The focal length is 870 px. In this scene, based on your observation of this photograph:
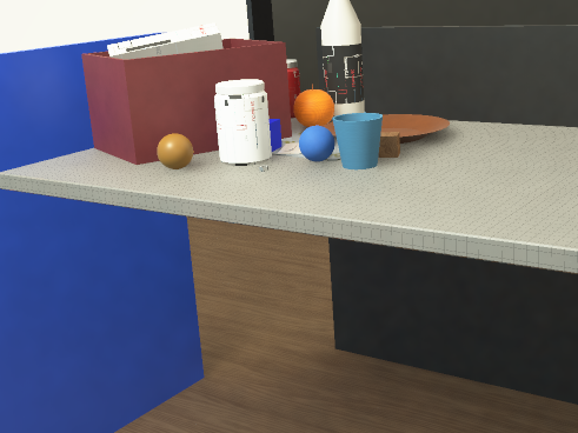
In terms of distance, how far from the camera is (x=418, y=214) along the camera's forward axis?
1055 millimetres

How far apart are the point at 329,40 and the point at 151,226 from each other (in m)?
0.69

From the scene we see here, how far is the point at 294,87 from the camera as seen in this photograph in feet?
5.79

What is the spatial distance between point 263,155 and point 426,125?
338 millimetres

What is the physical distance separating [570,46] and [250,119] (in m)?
0.80

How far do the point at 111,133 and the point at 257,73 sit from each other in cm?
27.1

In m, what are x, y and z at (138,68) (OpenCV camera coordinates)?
(-0.241, -0.236, 1.407)

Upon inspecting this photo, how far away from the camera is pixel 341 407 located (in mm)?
2074

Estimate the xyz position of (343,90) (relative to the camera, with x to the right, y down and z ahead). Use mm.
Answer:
(103, -242, 1655)

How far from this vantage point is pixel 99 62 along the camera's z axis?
1.49m

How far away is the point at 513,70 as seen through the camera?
1.88m

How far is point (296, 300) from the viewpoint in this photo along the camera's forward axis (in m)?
2.76

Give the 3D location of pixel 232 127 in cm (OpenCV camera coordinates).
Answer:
(-8.8, -13.9, 136.7)

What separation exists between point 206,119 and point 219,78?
0.07 meters

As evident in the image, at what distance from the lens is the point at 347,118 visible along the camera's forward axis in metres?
1.34

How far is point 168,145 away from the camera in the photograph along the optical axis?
4.473ft

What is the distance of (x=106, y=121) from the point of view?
1519 millimetres
